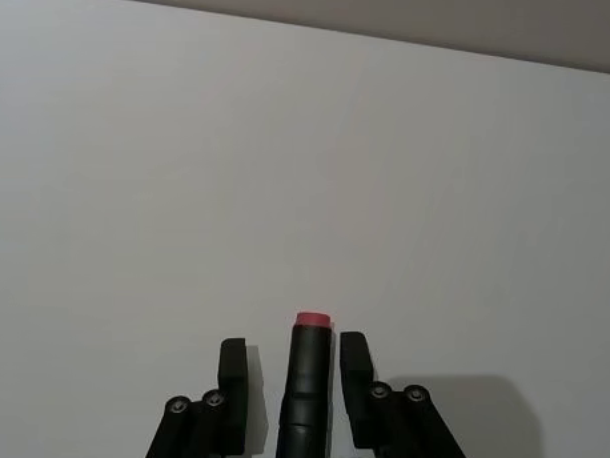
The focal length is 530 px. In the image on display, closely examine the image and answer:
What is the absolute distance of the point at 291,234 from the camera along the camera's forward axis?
21.2 cm

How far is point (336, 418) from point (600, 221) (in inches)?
4.91

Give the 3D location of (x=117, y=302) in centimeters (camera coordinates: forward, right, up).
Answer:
(20.2, -7.3, -2.9)

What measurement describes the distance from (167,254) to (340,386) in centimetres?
8.5

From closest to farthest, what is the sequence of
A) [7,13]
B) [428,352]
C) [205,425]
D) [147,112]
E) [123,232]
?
1. [205,425]
2. [428,352]
3. [123,232]
4. [147,112]
5. [7,13]

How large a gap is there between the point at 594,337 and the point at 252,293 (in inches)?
4.82

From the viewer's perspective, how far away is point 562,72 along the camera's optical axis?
232 millimetres

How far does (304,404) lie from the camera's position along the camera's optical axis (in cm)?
17.2

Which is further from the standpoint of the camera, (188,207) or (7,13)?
(7,13)

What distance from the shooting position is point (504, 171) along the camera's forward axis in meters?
0.217

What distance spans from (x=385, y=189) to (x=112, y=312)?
0.118 meters

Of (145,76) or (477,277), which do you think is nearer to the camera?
(477,277)

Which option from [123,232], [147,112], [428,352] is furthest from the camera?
[147,112]

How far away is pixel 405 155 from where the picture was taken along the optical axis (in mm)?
223

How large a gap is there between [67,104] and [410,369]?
0.197 m

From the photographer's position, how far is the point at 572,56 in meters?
0.235

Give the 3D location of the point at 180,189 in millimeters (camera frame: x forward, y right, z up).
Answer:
(223, -54, 17)

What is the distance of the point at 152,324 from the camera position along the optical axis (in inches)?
7.81

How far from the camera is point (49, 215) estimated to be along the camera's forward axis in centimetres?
21.8

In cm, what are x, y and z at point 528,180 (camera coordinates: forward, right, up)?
(21.4, 9.0, 2.0)

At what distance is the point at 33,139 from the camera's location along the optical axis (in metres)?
0.238

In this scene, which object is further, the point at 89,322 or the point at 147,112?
the point at 147,112

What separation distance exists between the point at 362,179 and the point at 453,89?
6.1 centimetres
